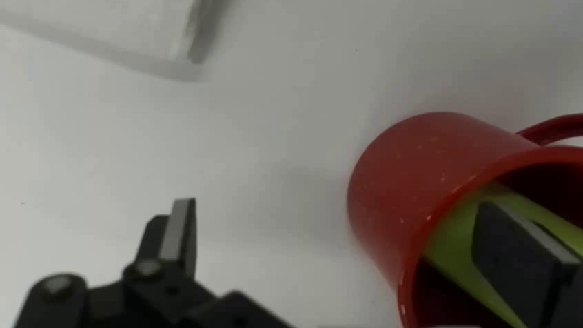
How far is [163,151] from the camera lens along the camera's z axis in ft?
0.75

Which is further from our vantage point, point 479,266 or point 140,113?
point 140,113

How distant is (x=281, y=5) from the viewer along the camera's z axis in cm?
21.7

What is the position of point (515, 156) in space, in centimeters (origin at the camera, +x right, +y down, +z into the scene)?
(7.0, -0.2, 16.8)

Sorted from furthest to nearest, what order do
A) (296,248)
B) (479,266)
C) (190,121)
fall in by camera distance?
(296,248)
(190,121)
(479,266)

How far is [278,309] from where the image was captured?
267mm

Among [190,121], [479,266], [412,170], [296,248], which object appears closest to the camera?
[479,266]

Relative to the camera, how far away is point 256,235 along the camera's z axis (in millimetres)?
250

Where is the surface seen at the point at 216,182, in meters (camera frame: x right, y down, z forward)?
(-0.036, 0.009, 0.237)

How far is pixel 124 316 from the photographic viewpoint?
0.11 m

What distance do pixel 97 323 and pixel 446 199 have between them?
0.11 meters

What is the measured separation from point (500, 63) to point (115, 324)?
0.21 meters

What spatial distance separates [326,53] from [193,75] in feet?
0.20

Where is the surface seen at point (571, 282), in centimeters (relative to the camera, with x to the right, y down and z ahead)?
(6.2, 2.7, 12.1)

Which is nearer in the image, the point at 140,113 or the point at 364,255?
the point at 140,113

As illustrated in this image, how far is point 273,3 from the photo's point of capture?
0.22 m

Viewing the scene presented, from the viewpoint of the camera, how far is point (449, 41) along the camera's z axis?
0.24 metres

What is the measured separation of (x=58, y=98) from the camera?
211 mm

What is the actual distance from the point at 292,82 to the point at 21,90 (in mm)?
118

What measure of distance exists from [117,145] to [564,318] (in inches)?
7.17

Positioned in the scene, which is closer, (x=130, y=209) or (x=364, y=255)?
(x=130, y=209)

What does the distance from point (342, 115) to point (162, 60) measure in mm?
86

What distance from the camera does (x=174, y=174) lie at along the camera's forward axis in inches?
9.14
